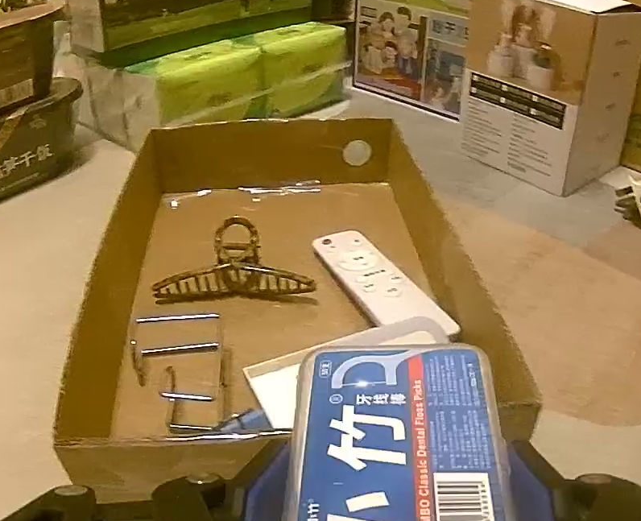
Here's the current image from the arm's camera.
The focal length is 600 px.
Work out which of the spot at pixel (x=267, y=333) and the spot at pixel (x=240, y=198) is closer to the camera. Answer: the spot at pixel (x=267, y=333)
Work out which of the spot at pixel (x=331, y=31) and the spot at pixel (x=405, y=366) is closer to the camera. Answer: the spot at pixel (x=405, y=366)
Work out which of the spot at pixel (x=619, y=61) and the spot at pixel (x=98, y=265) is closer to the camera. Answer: the spot at pixel (x=98, y=265)
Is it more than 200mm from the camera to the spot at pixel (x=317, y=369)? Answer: no
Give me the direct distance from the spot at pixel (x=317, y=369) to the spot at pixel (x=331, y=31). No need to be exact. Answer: 590mm
